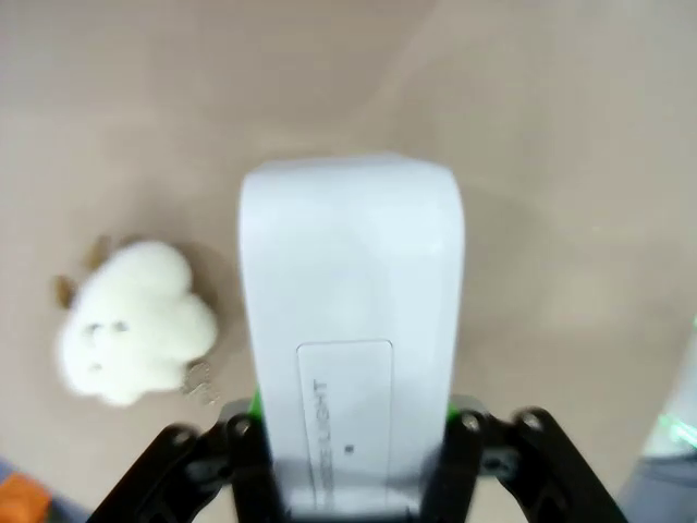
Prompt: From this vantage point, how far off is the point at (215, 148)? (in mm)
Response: About 192 millimeters

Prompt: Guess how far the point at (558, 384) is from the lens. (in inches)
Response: About 8.6 inches

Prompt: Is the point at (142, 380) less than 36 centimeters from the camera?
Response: Yes

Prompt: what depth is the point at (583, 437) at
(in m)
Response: About 0.225 meters

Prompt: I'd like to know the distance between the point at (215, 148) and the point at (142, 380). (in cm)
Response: About 12.6 centimeters

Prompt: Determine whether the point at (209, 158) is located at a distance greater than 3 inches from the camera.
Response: Yes

